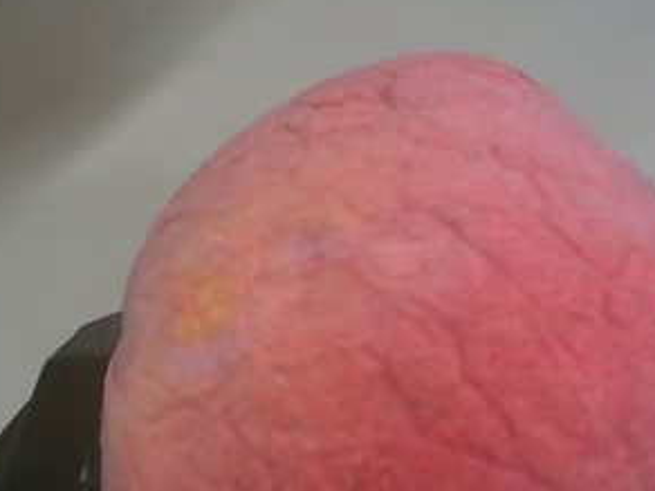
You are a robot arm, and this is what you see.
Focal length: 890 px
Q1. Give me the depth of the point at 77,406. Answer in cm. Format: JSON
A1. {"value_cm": 7}

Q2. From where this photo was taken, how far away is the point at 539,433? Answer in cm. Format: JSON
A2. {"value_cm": 6}

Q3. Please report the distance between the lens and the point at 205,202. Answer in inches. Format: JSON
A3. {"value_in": 3}

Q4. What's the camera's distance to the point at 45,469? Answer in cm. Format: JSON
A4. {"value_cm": 6}

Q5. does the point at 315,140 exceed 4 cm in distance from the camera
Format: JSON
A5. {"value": true}

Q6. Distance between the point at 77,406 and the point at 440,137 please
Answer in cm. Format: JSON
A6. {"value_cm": 3}

